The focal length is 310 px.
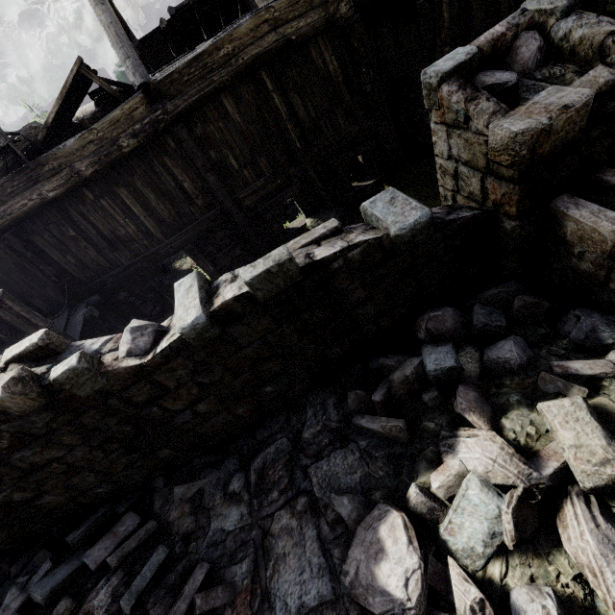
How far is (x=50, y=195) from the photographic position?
713 cm

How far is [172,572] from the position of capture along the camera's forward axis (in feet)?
12.4

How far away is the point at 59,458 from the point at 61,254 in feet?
20.4

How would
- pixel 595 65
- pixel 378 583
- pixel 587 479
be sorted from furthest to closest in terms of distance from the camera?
pixel 595 65, pixel 378 583, pixel 587 479

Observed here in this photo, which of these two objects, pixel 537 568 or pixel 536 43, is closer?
pixel 537 568

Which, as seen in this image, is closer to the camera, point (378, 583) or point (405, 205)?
point (378, 583)

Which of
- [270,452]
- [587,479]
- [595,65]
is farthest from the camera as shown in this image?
[270,452]

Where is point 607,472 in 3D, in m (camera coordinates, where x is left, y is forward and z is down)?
(-2.17, 2.23, 1.19)

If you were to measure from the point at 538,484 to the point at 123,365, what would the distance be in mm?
3979

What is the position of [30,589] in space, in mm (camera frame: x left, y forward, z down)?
(3333, 3697, 3391)

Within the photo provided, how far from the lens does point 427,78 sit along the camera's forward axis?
3271mm

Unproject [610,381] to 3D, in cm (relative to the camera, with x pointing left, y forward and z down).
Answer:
(-278, 282, 68)

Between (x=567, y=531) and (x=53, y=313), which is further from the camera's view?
(x=53, y=313)

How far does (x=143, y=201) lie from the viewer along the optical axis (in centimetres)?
791

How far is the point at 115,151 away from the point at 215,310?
251 inches

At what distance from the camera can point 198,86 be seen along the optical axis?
6.92 m

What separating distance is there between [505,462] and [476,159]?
2.98 metres

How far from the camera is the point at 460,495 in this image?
268 cm

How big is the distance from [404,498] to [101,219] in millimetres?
8847

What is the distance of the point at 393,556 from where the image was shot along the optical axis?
8.95ft

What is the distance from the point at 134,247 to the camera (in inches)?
332

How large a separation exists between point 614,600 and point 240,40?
9.70m

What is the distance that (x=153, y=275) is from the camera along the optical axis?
9.01 meters
